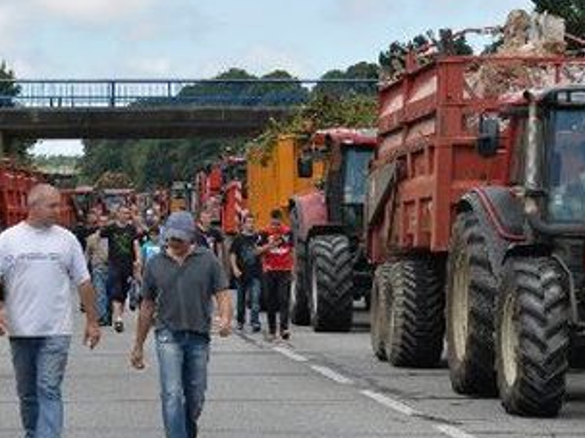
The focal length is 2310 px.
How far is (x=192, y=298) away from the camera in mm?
14115

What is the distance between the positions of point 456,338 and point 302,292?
42.3 feet

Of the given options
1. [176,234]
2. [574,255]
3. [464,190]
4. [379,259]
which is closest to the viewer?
[176,234]

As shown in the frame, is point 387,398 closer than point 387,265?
Yes

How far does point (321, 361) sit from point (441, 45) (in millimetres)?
4111

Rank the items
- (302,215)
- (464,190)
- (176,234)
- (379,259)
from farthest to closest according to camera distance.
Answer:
1. (302,215)
2. (379,259)
3. (464,190)
4. (176,234)

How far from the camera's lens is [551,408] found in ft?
55.4

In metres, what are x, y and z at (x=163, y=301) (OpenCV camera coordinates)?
(-0.79, 0.51, 14.12)

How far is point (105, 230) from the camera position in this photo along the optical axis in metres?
32.2

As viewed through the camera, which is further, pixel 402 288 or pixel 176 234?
pixel 402 288

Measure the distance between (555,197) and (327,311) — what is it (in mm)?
12574

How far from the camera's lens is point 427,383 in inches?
832

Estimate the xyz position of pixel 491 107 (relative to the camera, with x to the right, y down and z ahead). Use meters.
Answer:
(1.83, -1.03, 21.42)

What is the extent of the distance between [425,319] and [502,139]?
3716mm

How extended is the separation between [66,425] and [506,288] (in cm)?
347

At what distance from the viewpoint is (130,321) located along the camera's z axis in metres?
35.7

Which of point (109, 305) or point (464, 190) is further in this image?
point (109, 305)

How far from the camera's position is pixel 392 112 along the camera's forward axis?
24627mm

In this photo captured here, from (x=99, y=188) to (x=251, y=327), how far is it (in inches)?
1245

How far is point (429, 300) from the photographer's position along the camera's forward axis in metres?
22.7

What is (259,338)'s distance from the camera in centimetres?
2984

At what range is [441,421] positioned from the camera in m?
16.8

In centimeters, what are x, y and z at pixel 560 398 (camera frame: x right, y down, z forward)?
(194, 130, 1684)
